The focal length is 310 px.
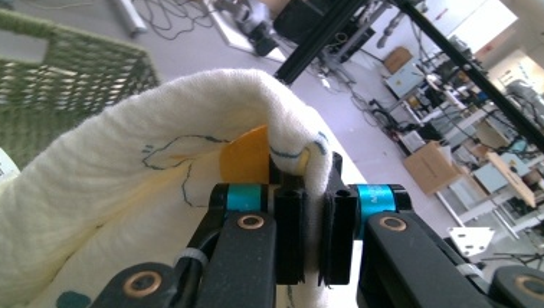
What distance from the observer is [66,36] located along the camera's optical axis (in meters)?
0.303

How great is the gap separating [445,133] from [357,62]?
65.63 inches

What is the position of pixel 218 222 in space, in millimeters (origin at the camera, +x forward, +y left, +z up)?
(76, 13, -17)

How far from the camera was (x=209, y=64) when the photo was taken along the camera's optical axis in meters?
1.974

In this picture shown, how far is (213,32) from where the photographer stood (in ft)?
7.528

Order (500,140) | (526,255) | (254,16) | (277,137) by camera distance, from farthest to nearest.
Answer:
(500,140)
(526,255)
(254,16)
(277,137)

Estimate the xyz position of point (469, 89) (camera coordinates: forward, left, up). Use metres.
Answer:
(4.205, -2.674, 0.865)

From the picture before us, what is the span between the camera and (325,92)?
3109 mm

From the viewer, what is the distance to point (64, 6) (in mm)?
1473

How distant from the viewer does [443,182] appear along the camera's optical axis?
3.018 metres

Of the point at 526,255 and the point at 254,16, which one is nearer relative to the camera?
the point at 254,16

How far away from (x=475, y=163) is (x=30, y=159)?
4623 millimetres

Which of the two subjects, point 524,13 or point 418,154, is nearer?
point 418,154

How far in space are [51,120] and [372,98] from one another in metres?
4.004

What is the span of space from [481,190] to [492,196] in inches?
15.17

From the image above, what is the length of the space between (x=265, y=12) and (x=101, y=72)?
256.4 cm

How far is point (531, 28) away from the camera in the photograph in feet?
14.087

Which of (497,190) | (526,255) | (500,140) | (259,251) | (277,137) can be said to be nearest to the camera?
(259,251)

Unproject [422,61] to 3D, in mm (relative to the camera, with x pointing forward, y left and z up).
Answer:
(4243, -2043, 1261)

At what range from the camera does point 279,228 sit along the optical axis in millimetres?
79

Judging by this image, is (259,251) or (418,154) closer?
(259,251)

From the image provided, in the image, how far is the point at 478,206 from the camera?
3370 mm

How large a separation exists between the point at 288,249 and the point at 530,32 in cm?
576.9
